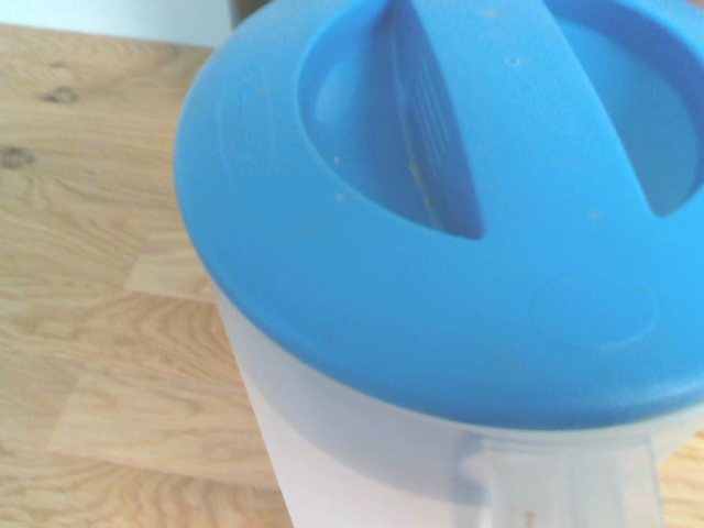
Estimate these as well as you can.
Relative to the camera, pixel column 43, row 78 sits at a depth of 50.3 centimetres.
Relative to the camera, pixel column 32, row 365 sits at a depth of 36.1 centimetres.
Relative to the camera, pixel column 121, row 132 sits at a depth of 46.9 centimetres.
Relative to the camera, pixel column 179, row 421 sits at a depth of 34.3 centimetres.
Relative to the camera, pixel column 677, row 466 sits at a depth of 33.2 centimetres.
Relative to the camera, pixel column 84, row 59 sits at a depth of 51.7 centimetres.
